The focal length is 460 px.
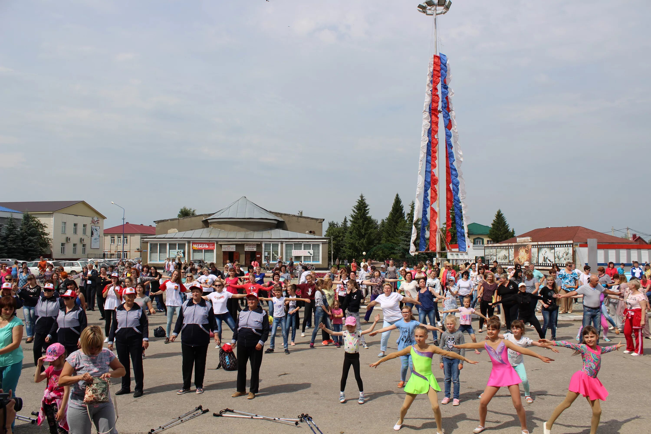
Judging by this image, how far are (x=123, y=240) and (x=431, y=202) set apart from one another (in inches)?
1681

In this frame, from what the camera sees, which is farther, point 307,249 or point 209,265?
point 307,249

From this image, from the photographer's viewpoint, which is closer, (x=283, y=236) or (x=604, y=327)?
(x=604, y=327)

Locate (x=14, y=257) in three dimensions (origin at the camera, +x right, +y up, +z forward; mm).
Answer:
(-35222, -4533, 52500)

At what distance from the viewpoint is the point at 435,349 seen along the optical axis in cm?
584

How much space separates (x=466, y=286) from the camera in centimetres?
1294

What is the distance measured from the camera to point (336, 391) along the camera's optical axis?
7.19 m

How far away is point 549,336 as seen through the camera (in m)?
11.9

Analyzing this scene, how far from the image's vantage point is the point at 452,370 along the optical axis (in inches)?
255

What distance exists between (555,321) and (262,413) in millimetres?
7994

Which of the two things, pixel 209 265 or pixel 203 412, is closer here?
pixel 203 412

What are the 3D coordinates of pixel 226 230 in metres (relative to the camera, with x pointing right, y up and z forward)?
(-10.76, -1.50, 50.47)

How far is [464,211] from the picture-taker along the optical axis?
3000 cm

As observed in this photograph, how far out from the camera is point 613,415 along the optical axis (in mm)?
6012

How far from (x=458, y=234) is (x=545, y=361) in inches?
988

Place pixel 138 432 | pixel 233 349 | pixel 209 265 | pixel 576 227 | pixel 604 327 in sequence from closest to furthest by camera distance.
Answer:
pixel 138 432, pixel 233 349, pixel 604 327, pixel 209 265, pixel 576 227

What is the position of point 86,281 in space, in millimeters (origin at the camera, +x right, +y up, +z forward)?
(-8708, -2364, 16922)

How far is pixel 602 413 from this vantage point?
20.1 ft

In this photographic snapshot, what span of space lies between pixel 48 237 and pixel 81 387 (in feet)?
227

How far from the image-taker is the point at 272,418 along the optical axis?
584 centimetres

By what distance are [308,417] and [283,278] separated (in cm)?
1114

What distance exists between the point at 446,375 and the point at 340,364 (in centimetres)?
299

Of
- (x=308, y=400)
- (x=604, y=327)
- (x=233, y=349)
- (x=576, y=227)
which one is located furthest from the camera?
(x=576, y=227)
